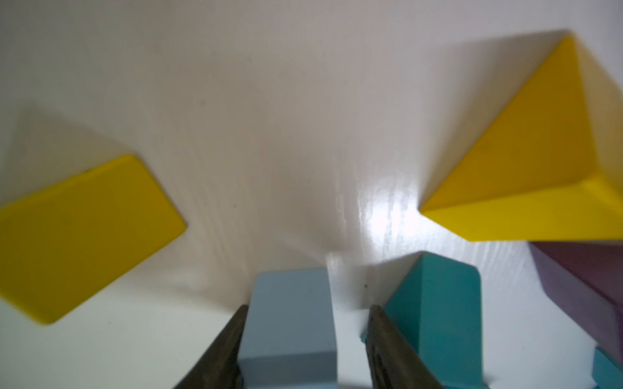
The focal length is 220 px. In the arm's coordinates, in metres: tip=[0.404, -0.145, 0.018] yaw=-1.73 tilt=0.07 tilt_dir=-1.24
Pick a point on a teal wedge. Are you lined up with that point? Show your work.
Teal wedge: pixel (438, 303)
Where the gripper would land: (310, 307)
Offset right in the picture ≈ 0.048 m
Offset up in the picture ≈ 0.015 m
Picture right, in the arm's axes = (cos(yaw), sin(yaw)) = (cos(-1.73), sin(-1.73)) = (-0.159, -0.987)
Picture up, in the arm's axes = (-sin(yaw), cos(yaw)) = (0.987, -0.159)
Move = offset right * picture right + offset up * picture up = 0.048 * (-0.159, -0.987) + 0.015 * (0.987, -0.159) = (0.007, -0.050) m
New position = tip + move = (0.404, -0.145) + (0.007, -0.050) = (0.411, -0.195) m
Distance to move = sqrt(0.007^2 + (-0.050)^2) = 0.050 m
Lined up (within 0.02 m)? 0.050 >= 0.02, so no
